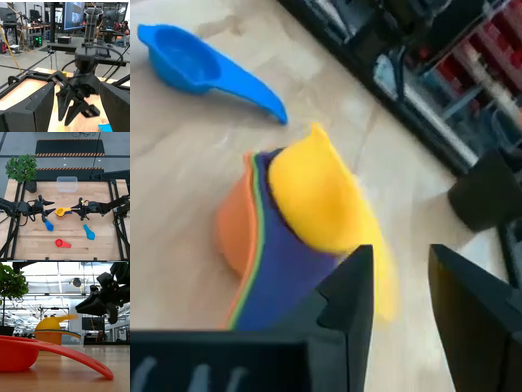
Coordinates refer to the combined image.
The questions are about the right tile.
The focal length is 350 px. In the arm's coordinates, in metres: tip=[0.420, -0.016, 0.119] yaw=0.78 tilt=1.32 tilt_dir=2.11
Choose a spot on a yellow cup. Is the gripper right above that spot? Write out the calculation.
Yellow cup: at (315, 196)
Going straight down, the gripper lands at: (209, 383)
Error right in the picture ≈ -0.011 m (as if seen from straight overhead; perspective puts the point's pixel right of the landing spot)
Error up in the picture ≈ 0.054 m
Picture right, in the arm's axes = (cos(yaw), sin(yaw)) = (cos(0.78), sin(0.78)) = (0.711, 0.703)
Picture up, in the arm's axes = (-sin(yaw), cos(yaw)) = (-0.703, 0.711)
Move = error right × picture right + error up × picture up = -0.011 × (0.711, 0.703) + 0.054 × (-0.703, 0.711) = (-0.046, 0.031) m
New position = tip + move = (0.420, -0.016) + (-0.046, 0.031) = (0.374, 0.015) m
Length of the move = √((-0.046)² + 0.031²) = 0.055 m
Lined up (within 0.02 m)? 0.055 ≥ 0.02, so no
